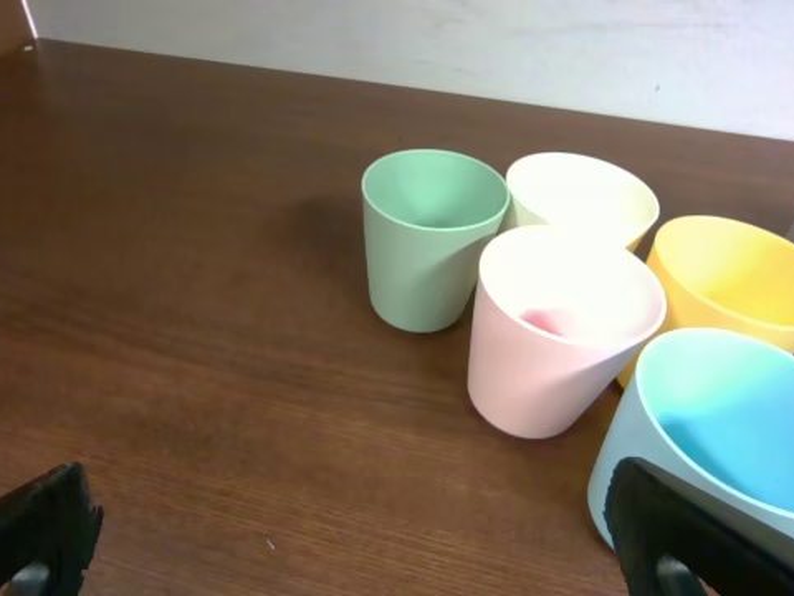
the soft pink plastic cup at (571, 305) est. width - 9.8cm
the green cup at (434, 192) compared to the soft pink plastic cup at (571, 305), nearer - the soft pink plastic cup
